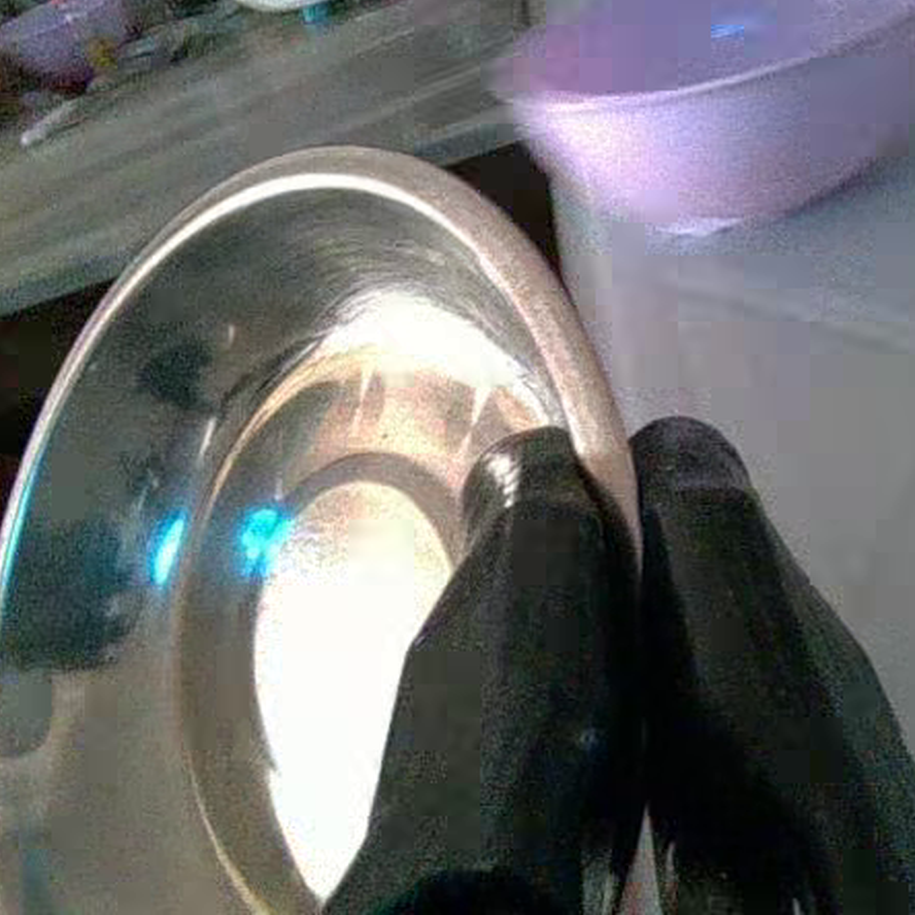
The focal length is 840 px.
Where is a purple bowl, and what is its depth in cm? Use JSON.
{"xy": [48, 40], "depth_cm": 85.6}
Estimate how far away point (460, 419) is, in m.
0.141
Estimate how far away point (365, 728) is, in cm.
14.3
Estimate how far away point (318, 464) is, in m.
0.161
